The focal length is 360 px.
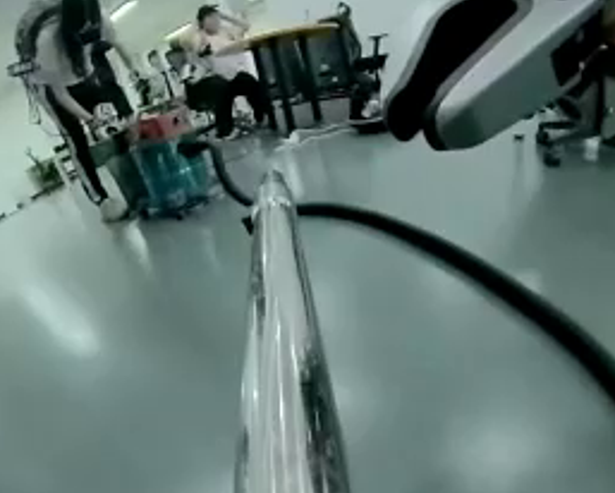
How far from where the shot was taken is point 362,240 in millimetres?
1007

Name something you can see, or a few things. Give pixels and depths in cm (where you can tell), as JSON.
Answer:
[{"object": "wand", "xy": [288, 434]}, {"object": "hose", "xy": [549, 321], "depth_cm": 58.6}, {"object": "vacuum cleaner", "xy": [159, 175], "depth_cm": 153.7}]

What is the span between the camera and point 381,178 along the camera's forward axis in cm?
147.2

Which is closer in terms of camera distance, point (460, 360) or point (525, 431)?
point (525, 431)

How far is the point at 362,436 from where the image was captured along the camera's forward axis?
46.8 centimetres

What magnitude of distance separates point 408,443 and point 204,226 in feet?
3.92

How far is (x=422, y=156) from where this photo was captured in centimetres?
168.2

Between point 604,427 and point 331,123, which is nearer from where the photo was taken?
point 604,427

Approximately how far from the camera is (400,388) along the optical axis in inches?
20.92

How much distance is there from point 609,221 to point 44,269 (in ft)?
7.54

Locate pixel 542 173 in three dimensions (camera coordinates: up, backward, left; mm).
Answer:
(310, -1278, -873)

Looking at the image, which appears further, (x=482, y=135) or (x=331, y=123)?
(x=331, y=123)

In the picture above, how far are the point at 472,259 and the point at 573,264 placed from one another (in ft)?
0.77

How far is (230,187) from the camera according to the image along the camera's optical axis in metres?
1.36

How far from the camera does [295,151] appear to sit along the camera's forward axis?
2.28 metres

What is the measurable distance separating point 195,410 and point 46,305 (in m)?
0.99

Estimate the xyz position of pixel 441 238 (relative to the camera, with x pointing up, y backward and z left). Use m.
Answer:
(0.030, -0.915, -0.340)

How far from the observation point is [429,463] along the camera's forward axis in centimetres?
40.7
